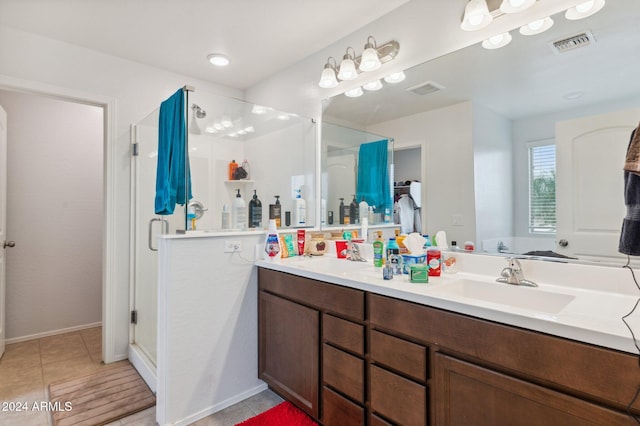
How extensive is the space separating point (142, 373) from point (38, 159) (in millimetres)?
2214

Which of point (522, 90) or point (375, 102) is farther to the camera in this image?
point (375, 102)

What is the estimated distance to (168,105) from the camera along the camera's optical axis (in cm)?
206

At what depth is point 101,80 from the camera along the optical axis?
243cm

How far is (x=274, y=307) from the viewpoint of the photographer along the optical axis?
189 centimetres

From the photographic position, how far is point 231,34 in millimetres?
2191

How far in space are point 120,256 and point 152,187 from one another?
2.11ft

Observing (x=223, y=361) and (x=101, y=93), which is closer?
(x=223, y=361)

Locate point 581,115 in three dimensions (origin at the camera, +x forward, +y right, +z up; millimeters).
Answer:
(1290, 1051, 392)

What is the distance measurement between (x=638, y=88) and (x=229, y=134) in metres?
2.60

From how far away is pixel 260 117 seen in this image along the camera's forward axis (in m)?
2.75

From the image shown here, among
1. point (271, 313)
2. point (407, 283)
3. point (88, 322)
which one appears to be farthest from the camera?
point (88, 322)

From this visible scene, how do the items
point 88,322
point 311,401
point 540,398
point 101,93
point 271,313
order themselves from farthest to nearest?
point 88,322 > point 101,93 > point 271,313 > point 311,401 > point 540,398

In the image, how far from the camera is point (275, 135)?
2734mm

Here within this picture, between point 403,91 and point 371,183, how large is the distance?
0.59m

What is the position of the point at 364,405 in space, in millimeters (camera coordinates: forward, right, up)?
(1374, 190, -824)

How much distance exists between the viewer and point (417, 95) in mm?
1823

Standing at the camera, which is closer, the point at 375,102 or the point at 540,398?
the point at 540,398

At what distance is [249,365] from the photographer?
2014 millimetres

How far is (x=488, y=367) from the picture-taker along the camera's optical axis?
3.32 feet

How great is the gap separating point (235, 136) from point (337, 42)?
3.95ft

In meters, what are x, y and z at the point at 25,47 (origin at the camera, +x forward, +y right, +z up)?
(2.15, -1.97, 1.11)

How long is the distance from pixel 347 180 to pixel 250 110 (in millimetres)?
1117
